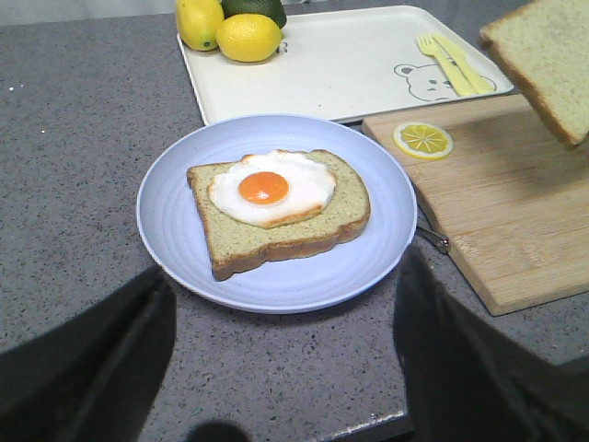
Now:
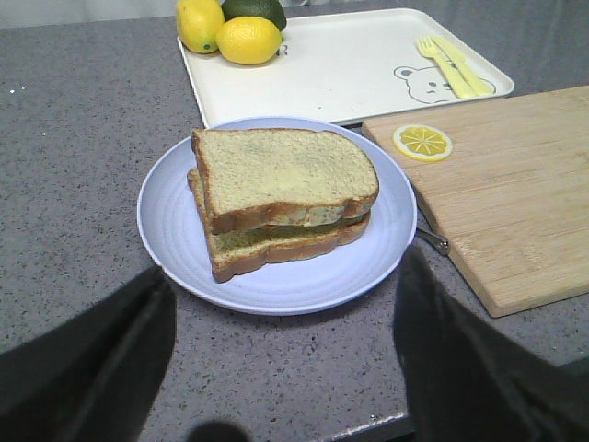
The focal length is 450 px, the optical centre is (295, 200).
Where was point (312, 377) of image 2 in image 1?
[312, 375]
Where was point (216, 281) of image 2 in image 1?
[216, 279]
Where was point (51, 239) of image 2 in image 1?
[50, 237]
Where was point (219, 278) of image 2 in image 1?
[219, 276]
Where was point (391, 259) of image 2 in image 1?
[391, 257]
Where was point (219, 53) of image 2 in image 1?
[219, 51]
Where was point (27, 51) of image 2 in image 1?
[26, 48]
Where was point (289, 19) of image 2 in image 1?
[289, 17]
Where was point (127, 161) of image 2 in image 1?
[126, 159]
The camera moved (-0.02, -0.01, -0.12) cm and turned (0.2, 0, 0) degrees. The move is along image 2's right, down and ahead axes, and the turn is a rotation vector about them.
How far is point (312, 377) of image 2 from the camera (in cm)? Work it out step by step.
In image 1: (312, 375)
Lens distortion: small
Without the rotation = (312, 375) rotated by (-0.2, 0, 0) degrees = (312, 377)
Shift in x = 312 − 312 = 0 px, too small to triangulate
Estimated depth ≈ 28.8 cm
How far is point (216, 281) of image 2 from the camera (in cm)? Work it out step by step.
In image 1: (216, 279)
Lens distortion: small
Without the rotation = (216, 279) rotated by (-0.2, 0, 0) degrees = (216, 281)
Shift in x = 216 − 216 = 0 px, too small to triangulate
Estimated depth ≈ 33.1 cm
